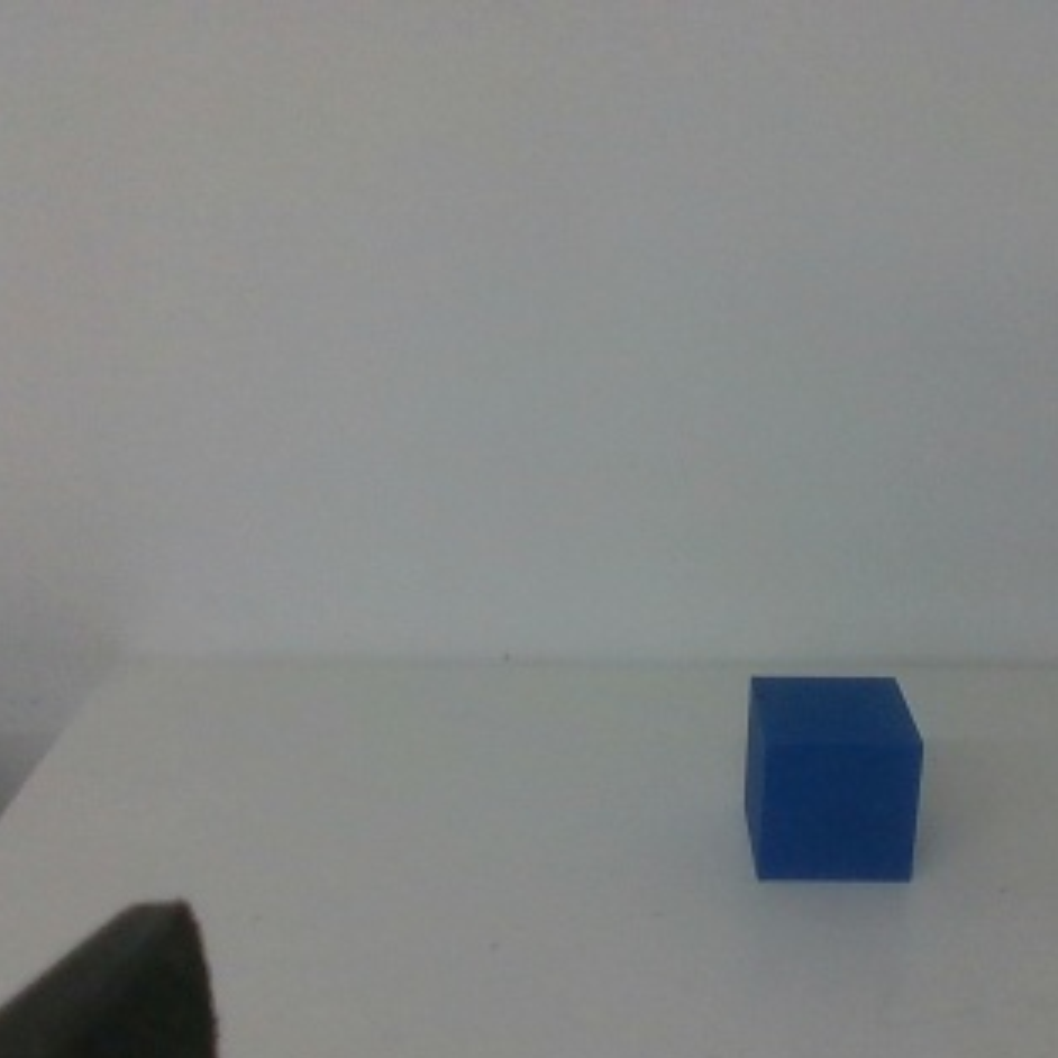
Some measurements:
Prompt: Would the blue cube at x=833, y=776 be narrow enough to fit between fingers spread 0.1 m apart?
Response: yes

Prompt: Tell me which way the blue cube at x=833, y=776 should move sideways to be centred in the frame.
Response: left

